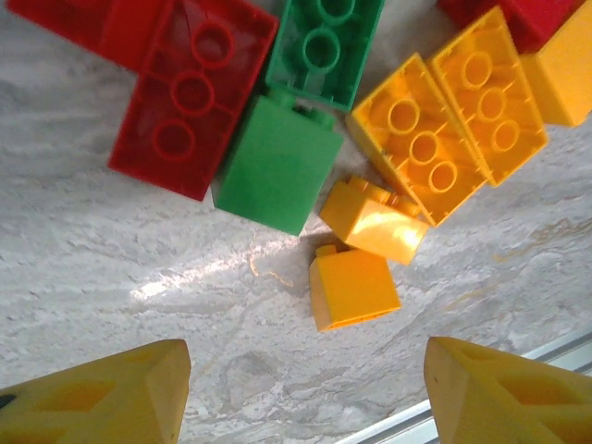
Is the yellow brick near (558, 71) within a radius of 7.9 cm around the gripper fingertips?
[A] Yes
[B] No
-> B
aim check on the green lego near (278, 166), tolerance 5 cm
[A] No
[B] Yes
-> B
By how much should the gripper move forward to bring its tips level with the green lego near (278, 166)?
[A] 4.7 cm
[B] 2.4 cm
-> A
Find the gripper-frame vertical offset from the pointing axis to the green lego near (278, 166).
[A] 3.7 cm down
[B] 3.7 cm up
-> B
